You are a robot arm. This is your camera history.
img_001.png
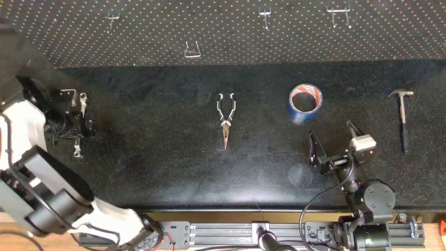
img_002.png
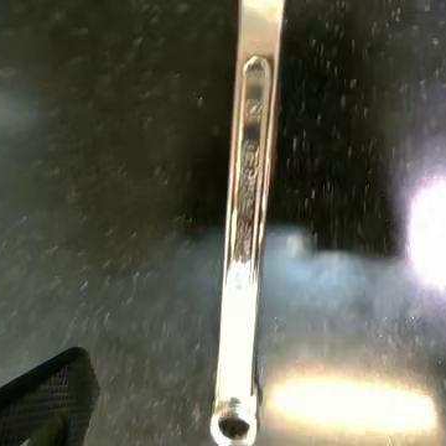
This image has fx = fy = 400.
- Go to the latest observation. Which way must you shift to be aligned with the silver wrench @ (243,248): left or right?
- Left, as far as I can tell.
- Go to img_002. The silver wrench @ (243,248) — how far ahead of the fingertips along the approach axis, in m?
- It's 0.053 m.
